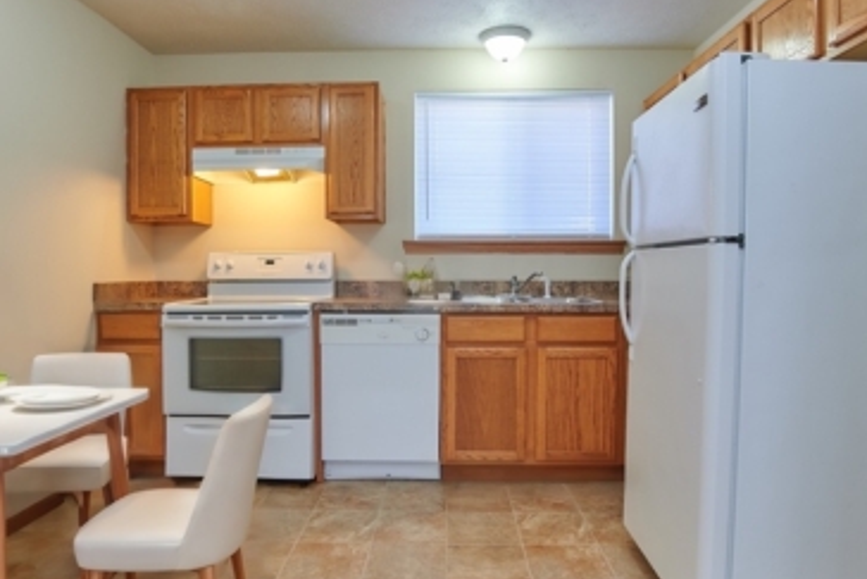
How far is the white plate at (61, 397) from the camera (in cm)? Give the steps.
Edges: (14, 399), (108, 396)
Actual span ≈ 28.1 cm
Span in the image = √((108 − 14)² + (399 − 396)²) = 94 px
Focal length ≈ 560 px
Distance = focal length × actual span ÷ span in the image = 560 × 28.1 ÷ 94 = 167.4 cm
